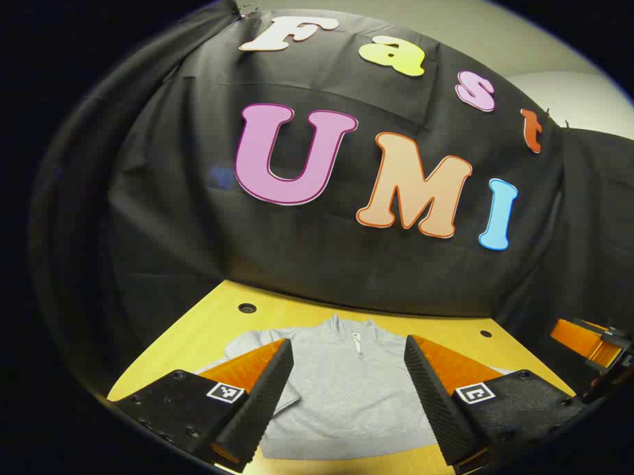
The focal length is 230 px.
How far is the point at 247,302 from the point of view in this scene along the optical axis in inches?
23.16

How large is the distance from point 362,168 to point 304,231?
0.256 m

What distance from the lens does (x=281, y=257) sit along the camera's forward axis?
25.72 inches

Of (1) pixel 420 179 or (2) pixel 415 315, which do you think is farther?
(2) pixel 415 315

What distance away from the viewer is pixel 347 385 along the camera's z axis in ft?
1.070

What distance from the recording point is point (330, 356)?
0.410 meters

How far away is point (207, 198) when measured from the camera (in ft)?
1.963

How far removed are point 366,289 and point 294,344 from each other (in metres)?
0.315

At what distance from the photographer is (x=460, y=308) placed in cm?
64.6

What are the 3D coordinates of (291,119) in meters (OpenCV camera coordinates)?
(-0.083, -0.366, 0.527)

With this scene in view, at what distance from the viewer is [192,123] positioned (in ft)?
1.644

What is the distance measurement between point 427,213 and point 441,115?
36.0 centimetres

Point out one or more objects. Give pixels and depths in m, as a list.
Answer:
- grey zip-neck sweatshirt (351, 398): 0.294 m
- yellow table (296, 317): 0.567 m

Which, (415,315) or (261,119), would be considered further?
(415,315)

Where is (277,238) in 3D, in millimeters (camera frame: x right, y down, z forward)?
(-115, 4, 637)

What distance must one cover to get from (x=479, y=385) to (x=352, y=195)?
56.9 cm

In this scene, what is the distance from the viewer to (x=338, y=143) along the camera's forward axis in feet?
1.763
